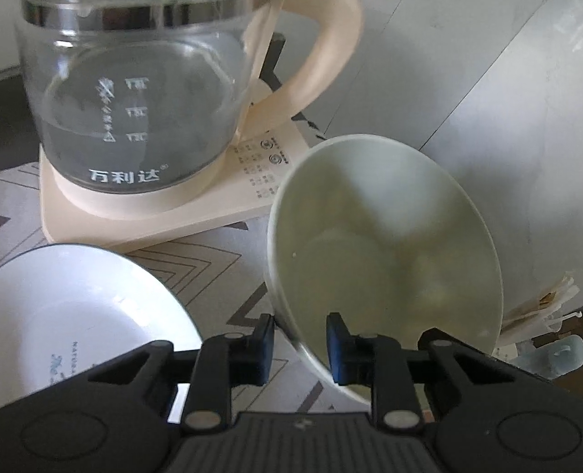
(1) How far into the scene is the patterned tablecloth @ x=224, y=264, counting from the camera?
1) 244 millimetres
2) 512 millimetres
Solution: 1) 244 millimetres
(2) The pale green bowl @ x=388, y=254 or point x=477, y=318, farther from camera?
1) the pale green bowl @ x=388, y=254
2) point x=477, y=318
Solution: 1) the pale green bowl @ x=388, y=254
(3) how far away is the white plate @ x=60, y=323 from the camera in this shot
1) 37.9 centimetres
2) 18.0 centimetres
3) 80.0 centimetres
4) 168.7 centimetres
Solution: 2) 18.0 centimetres
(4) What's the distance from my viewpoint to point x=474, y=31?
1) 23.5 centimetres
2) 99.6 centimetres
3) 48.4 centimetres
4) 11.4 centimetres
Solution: 3) 48.4 centimetres
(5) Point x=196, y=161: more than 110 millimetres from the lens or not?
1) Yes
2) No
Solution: 1) Yes
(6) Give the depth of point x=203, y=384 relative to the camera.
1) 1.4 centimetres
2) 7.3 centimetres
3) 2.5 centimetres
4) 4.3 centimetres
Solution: 2) 7.3 centimetres
